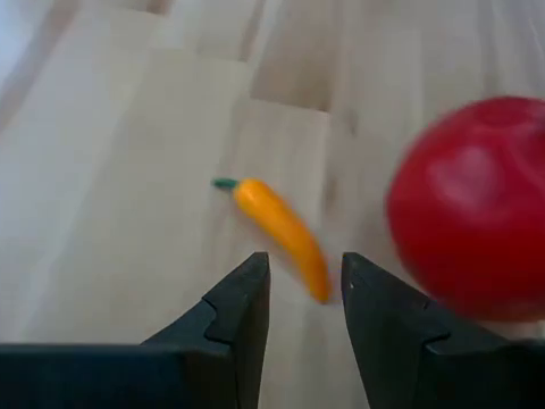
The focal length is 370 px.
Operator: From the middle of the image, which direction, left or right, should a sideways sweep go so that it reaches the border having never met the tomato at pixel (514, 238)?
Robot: left
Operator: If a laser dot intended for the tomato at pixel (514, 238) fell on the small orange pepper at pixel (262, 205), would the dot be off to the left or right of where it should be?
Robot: left
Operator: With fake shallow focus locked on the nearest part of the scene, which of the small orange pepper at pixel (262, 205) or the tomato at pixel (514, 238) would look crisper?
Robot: the tomato
